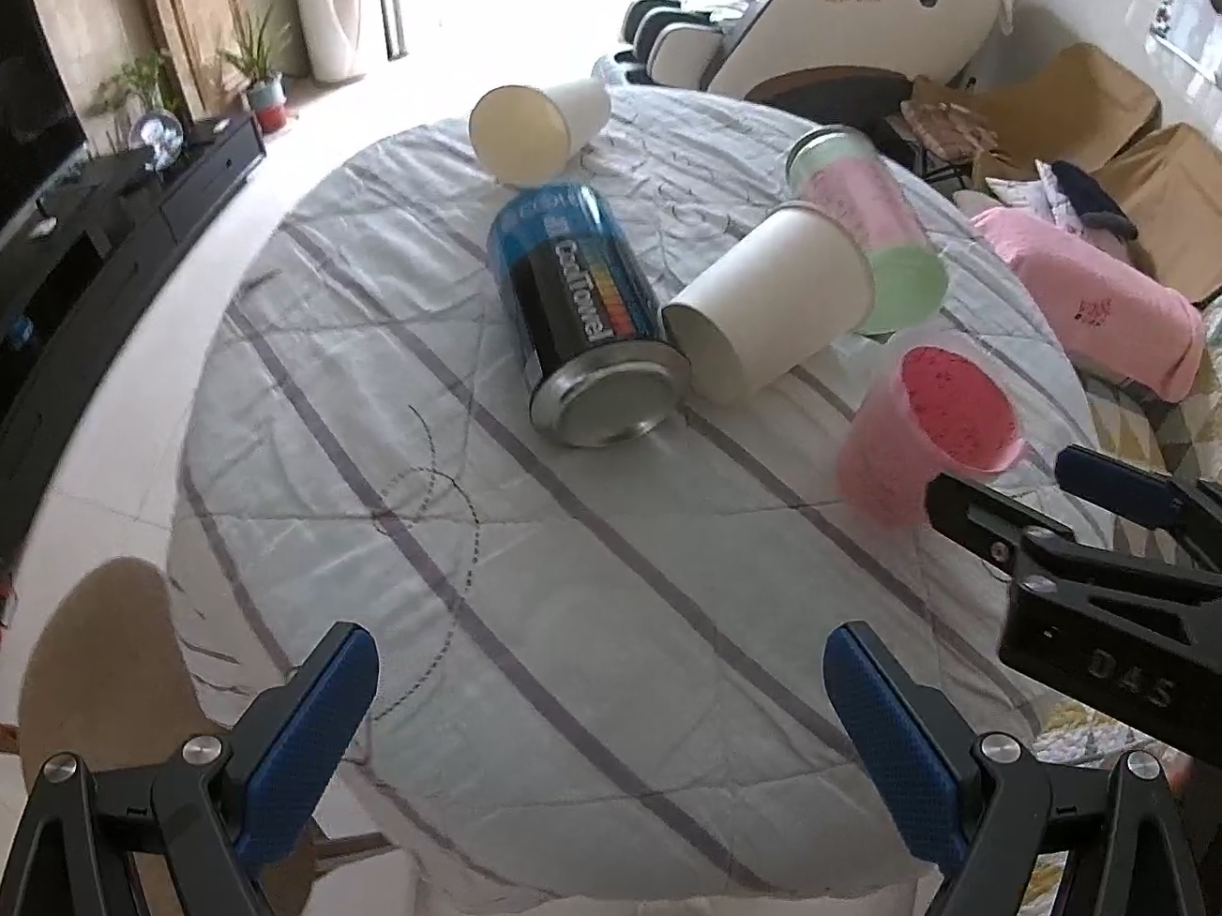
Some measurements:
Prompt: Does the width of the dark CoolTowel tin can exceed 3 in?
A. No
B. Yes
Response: A

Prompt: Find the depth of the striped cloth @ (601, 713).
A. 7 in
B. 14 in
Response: A

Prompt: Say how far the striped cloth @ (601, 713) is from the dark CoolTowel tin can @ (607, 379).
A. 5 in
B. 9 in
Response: A

